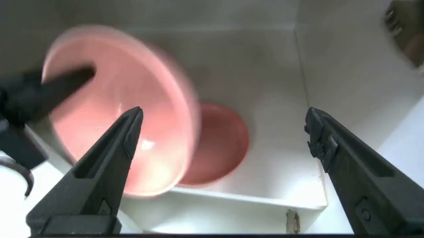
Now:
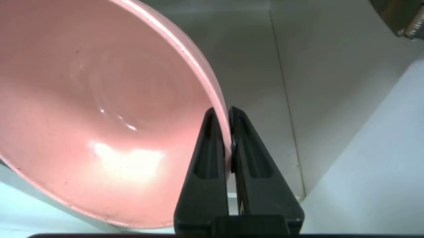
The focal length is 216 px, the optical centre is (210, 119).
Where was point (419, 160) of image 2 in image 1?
out of view
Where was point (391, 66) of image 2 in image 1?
[408, 95]
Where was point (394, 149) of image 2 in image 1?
[410, 163]
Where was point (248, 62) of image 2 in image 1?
[274, 79]
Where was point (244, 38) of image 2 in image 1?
[271, 56]
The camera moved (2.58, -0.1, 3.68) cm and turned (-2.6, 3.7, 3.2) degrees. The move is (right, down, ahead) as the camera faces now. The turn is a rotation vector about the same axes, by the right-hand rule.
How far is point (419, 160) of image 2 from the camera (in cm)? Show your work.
Same point in image 1: out of view, so can't triangulate
Estimated depth ≈ 10.2 cm
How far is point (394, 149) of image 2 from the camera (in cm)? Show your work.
Same point in image 1: (410, 163)
Lens distortion: small
Without the rotation = (410, 163) rotated by (2.6, -3.7, -3.2) degrees = (386, 141)
Parallax in x = 386 − 394 = -8 px, too small to triangulate
Estimated depth ≈ 11.6 cm
